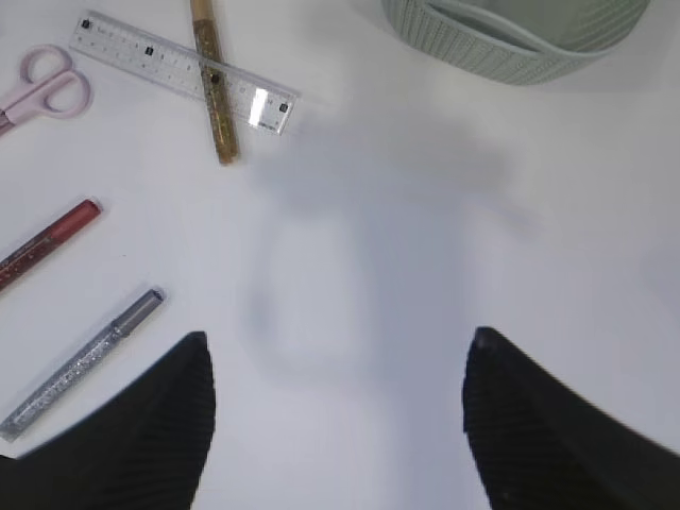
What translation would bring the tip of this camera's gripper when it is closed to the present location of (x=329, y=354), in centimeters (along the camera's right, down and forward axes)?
(-0.7, 5.4, 22.6)

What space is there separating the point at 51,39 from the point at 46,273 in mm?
159

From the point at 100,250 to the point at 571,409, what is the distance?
331 mm

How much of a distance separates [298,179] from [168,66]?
0.377 ft

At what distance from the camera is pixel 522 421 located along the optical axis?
0.290 feet

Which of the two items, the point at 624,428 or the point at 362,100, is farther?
the point at 362,100

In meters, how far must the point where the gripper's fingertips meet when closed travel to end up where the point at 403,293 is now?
0.233

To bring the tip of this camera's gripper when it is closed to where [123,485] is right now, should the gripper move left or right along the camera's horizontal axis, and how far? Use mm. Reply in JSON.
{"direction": "left", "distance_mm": 29}

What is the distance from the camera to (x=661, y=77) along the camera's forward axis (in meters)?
0.362

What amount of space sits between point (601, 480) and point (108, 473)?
0.205 feet

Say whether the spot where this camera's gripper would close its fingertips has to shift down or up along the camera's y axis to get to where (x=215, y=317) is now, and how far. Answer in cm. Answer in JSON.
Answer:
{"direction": "down", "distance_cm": 2.9}

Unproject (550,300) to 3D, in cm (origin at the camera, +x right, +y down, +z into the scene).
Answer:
(14.0, 4.4, 35.1)

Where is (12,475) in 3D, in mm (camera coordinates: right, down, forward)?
(-43, 31, 67)

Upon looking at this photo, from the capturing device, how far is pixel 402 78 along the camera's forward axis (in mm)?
360

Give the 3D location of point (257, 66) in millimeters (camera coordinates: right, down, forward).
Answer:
(-58, -115, 359)

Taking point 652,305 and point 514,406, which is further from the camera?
point 652,305

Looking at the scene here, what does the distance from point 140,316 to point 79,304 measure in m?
0.046

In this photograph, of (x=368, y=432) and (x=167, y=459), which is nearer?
(x=167, y=459)

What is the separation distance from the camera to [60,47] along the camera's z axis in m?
0.358

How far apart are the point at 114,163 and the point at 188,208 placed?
0.059 meters

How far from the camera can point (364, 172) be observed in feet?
1.165

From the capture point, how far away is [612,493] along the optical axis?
61mm

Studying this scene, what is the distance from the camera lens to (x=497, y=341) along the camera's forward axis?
10.8 cm

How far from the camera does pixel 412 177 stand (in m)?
0.355

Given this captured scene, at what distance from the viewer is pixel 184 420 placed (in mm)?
98
